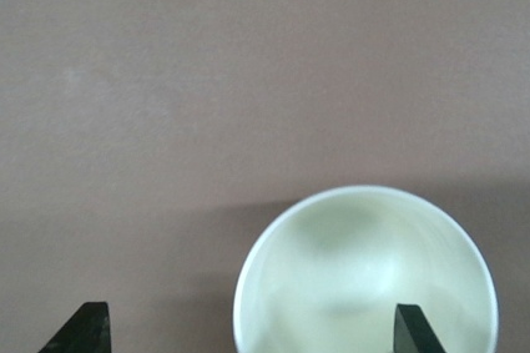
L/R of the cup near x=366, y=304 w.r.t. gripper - right
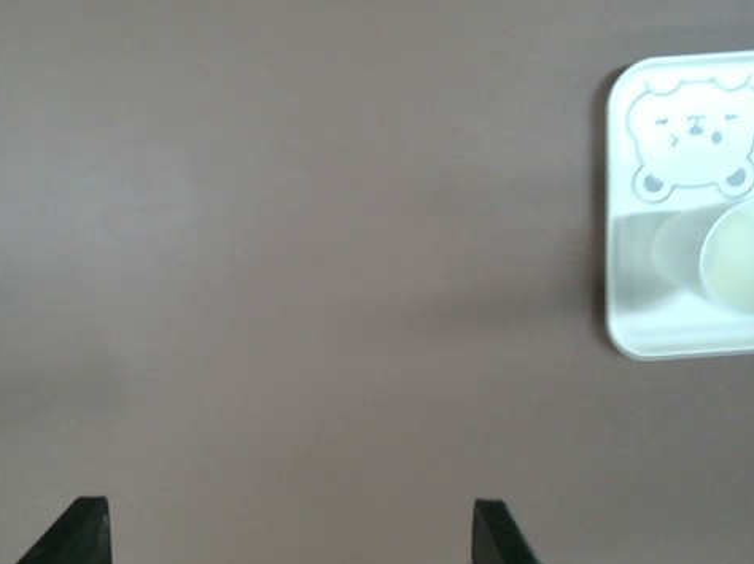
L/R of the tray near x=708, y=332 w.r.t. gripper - right
